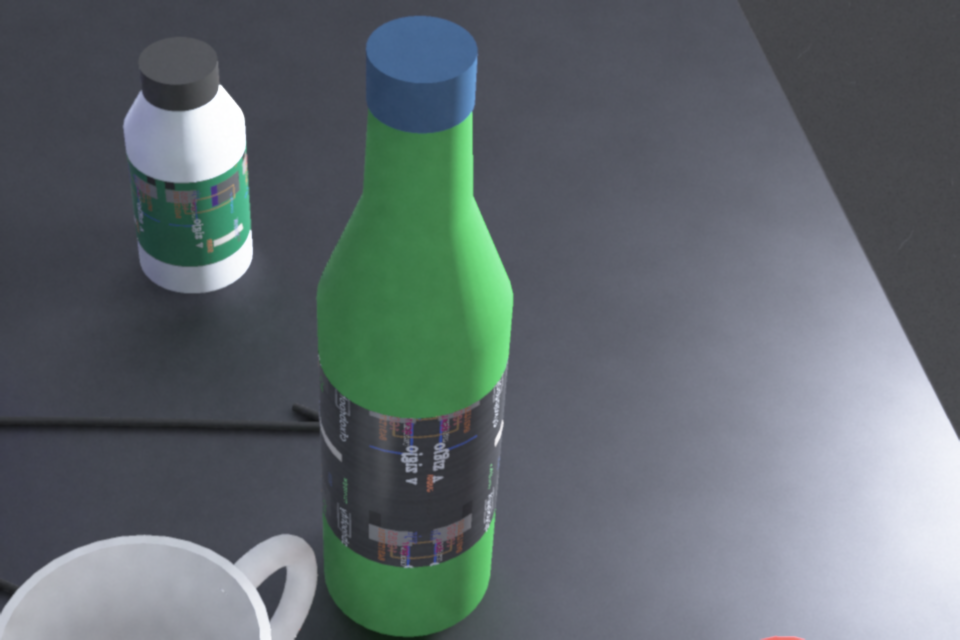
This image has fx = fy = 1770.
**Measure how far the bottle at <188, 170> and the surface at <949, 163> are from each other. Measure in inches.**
Roughly 67.3 inches in a straight line.

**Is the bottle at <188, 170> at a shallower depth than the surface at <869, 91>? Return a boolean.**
true

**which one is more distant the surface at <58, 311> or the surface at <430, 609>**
The surface at <58, 311> is deeper.

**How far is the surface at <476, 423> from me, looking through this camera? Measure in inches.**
Roughly 21.7 inches from the viewpoint.

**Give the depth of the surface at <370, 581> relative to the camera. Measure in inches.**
Roughly 23.6 inches.

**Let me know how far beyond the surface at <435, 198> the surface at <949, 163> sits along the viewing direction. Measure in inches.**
The gap is 68.6 inches.

